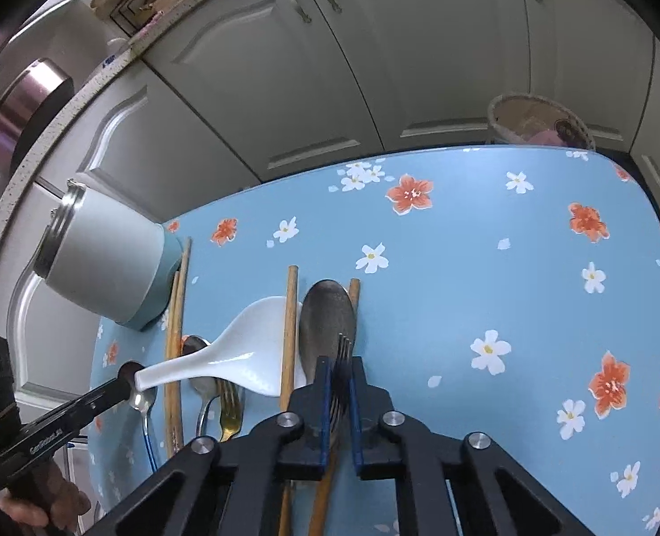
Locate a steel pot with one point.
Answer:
(26, 106)

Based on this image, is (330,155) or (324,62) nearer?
(324,62)

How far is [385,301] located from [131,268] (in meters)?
0.192

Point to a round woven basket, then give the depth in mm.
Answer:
(537, 119), 482 mm

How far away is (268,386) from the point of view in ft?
0.437

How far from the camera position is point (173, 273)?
21.8cm

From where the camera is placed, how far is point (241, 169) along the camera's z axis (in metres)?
0.874

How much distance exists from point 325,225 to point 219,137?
31.52 inches

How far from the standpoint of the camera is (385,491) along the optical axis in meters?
0.095

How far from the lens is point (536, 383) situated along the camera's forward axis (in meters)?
0.091

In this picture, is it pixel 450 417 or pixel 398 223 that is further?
pixel 398 223

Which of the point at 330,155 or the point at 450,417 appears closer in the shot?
the point at 450,417

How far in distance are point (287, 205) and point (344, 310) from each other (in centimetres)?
10.8

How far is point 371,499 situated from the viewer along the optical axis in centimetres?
9.6

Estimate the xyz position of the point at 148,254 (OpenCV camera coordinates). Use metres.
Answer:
(-0.151, -0.015, 0.194)

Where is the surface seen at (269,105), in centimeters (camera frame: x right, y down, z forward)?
(-16.7, -46.1, 66.8)

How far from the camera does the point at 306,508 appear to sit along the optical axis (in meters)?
0.103

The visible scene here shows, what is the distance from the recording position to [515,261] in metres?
0.119

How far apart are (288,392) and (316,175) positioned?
152mm
